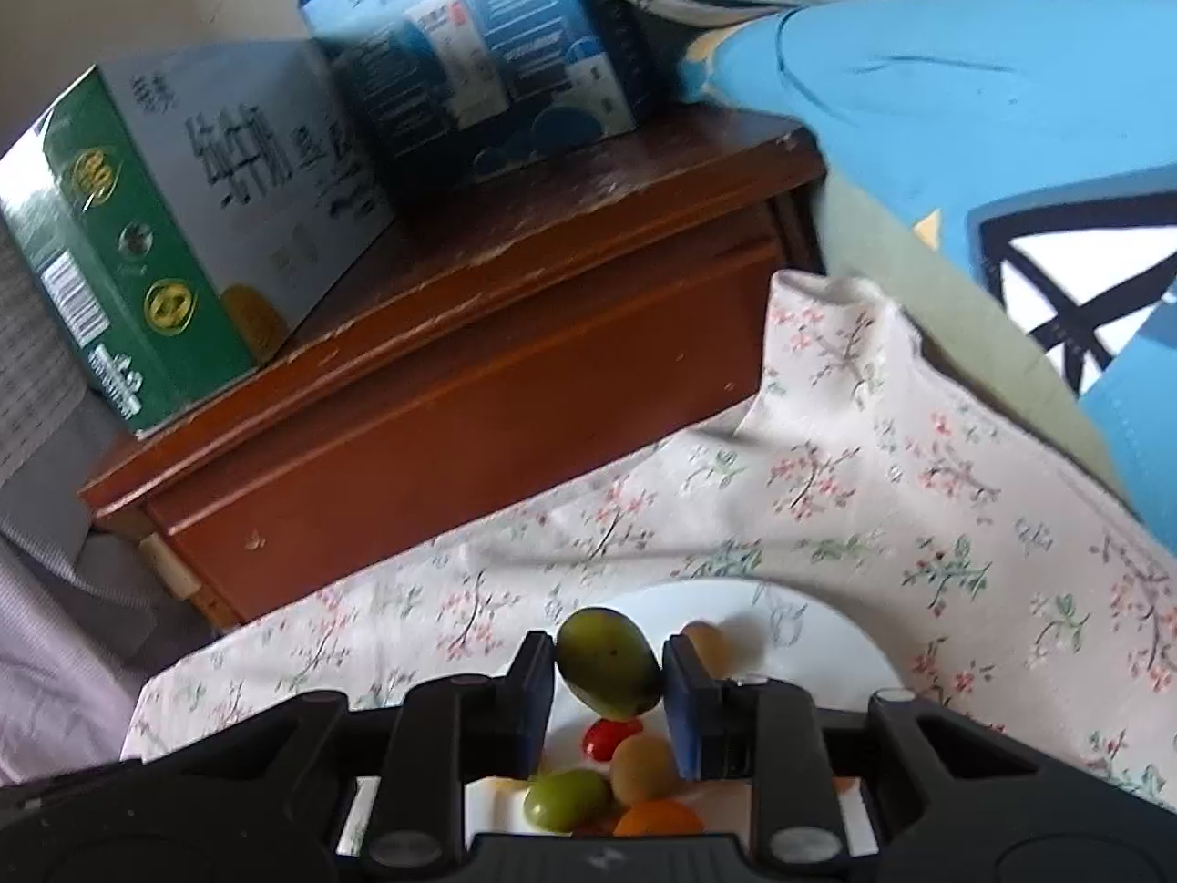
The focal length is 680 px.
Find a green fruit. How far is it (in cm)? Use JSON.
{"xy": [605, 660], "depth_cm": 13.6}
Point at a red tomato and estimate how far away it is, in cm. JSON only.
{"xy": [595, 746], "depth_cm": 26.7}
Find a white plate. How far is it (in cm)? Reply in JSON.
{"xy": [787, 635], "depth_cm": 28.0}
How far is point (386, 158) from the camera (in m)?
0.529
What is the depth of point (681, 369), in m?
0.385
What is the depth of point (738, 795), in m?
0.238
